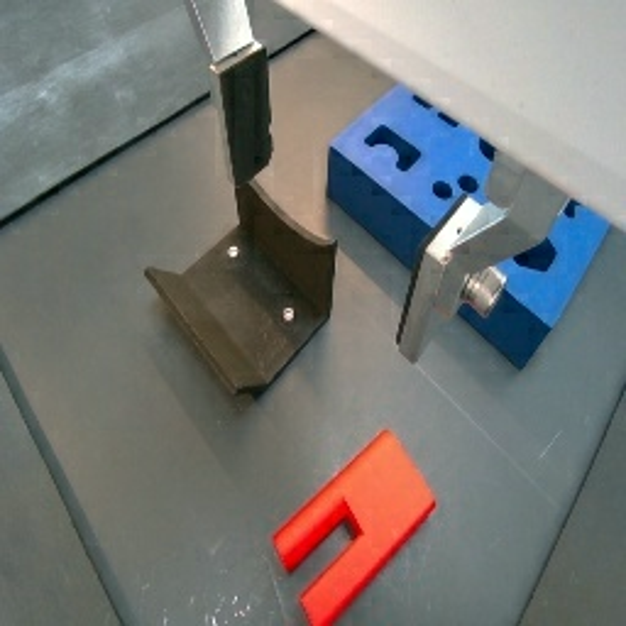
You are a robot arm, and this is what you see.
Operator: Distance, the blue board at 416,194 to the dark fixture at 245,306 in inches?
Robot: Around 6.7 inches
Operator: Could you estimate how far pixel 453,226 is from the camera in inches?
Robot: Around 4.4 inches
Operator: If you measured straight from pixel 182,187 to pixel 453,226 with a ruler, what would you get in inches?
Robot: Around 14.2 inches
